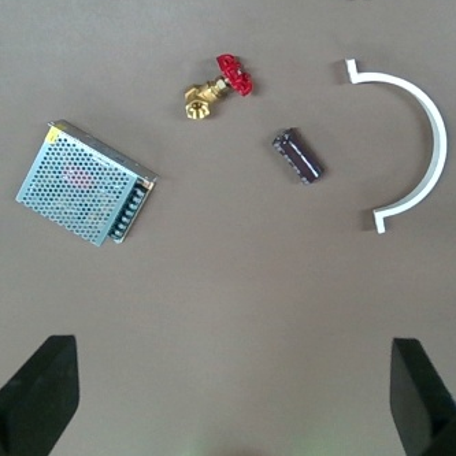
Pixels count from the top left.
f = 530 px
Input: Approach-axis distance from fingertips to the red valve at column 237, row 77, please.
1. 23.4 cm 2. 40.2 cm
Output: 2
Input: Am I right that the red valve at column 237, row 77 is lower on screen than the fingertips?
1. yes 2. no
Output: 2
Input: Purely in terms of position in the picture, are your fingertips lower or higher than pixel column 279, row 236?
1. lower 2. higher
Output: 1
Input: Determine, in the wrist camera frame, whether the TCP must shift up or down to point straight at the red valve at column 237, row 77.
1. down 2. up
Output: 2
